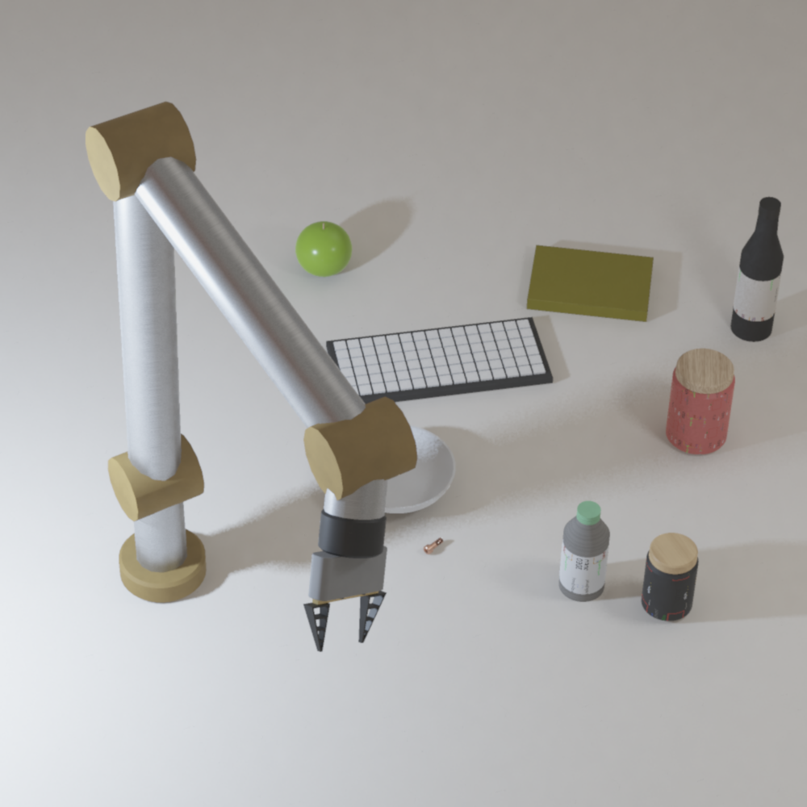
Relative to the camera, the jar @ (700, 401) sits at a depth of 3.29m.
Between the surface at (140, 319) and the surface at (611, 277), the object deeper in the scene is the surface at (611, 277).
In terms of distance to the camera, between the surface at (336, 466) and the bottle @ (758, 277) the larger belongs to the bottle @ (758, 277).
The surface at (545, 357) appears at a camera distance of 3.49m.
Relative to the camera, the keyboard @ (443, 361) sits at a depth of 3.47m.
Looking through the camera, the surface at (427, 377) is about 3.45m away.
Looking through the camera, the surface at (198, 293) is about 3.59m away.
